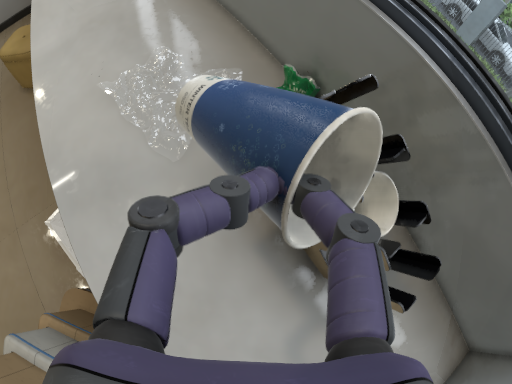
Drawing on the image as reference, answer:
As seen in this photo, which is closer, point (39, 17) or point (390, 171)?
point (390, 171)

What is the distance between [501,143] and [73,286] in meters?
1.652

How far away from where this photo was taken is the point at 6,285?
3.274 feet

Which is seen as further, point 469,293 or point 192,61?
point 192,61

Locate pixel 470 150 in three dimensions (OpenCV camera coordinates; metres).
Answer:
(0.347, -0.067, 0.329)

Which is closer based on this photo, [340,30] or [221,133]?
[221,133]

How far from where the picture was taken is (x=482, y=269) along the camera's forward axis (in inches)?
15.18

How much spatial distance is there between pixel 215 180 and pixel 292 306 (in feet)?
1.435

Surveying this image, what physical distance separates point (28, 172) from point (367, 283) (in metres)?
1.861

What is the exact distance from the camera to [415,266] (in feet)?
1.217

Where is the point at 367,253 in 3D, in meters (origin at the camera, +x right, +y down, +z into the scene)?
(0.036, 0.020, 0.079)

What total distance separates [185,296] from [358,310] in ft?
1.492

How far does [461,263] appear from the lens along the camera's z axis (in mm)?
436

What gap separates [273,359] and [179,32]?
86.1cm

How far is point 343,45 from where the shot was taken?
0.454 m

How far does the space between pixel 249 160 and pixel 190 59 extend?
617 mm

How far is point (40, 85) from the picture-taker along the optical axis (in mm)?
553

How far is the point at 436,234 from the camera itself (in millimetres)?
478

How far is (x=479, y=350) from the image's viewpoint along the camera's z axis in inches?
17.31

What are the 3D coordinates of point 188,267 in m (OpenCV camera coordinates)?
(-0.126, 0.141, 0.474)

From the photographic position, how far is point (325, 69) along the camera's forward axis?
0.538 meters

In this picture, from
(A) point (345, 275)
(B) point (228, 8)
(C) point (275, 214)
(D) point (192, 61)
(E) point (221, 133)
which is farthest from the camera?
(B) point (228, 8)

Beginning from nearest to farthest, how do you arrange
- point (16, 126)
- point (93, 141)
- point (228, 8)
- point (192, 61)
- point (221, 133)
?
point (221, 133), point (93, 141), point (192, 61), point (228, 8), point (16, 126)
